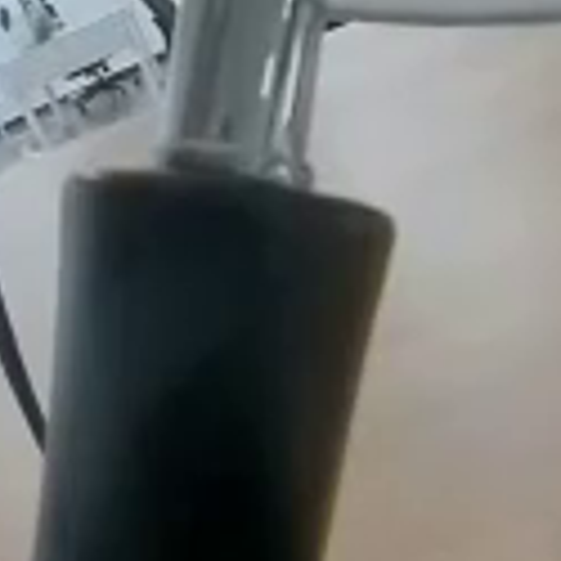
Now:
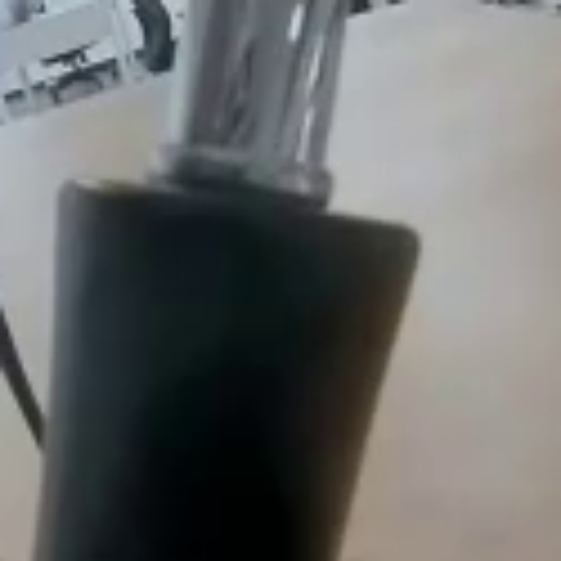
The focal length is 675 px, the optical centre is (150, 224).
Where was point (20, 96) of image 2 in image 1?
[48, 111]
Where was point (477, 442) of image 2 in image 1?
[487, 313]
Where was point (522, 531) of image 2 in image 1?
[517, 355]
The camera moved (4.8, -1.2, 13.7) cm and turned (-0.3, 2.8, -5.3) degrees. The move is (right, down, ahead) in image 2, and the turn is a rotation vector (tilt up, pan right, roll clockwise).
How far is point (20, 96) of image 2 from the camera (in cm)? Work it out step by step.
In image 1: (48, 111)
Lens distortion: small
With the camera's turn undone = (48, 111) rotated by (0.3, -2.8, 5.3) degrees = (25, 96)
Shift in x = 25 - 20 = 5 px, too small to triangulate
Depth by eye ≈ 509.7 cm
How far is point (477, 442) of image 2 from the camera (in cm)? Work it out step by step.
In image 1: (487, 313)
Lens distortion: too large to triangulate
Depth by eye ≈ 20.5 cm
